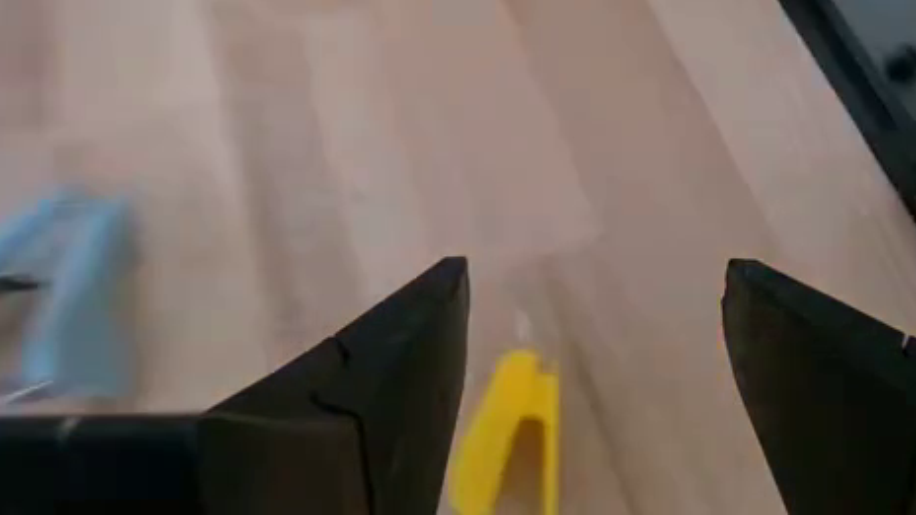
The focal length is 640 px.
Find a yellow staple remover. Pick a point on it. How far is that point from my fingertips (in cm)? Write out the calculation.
Where the fingertips would meet: at (591, 279), depth ≈ 11.0 cm
Yellow staple remover: at (502, 437), depth ≈ 15.0 cm
Ahead = object depth - fingertip depth = 15.0 - 11.0 = 4.0 cm
Right of the fingertips ≈ -1.7 cm
Down from the fingertips ≈ 4.4 cm
Straight-line distance = √(ahead² + right² + down²) = √(4.0² + (-1.7)² + 4.4²) = 6.2 cm
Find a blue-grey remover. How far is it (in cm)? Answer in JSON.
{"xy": [87, 306], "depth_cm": 15.0}
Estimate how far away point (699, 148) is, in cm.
19.9
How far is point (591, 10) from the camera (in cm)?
21.9
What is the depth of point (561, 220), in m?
0.187
